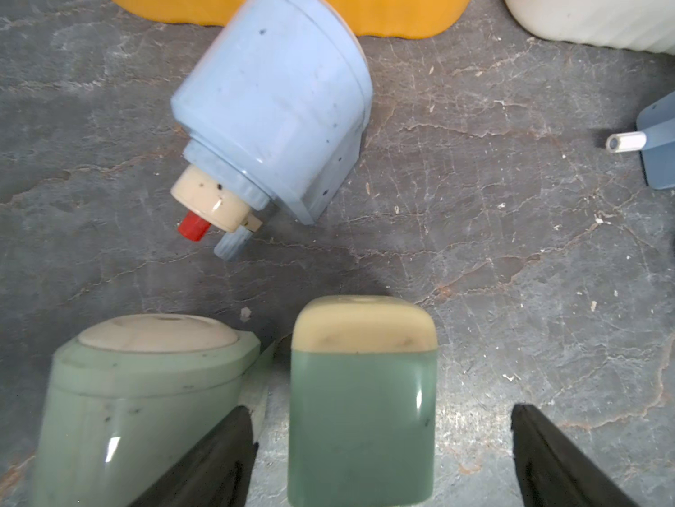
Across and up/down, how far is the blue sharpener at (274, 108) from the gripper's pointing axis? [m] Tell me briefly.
Move 0.033 m left and 0.083 m up.

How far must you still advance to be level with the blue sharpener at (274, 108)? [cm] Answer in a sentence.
To be level with the blue sharpener at (274, 108), the gripper must still advance 4.4 cm.

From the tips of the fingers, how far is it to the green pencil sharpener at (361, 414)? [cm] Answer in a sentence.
The Euclidean distance from the gripper fingertips to the green pencil sharpener at (361, 414) is 0.9 cm.

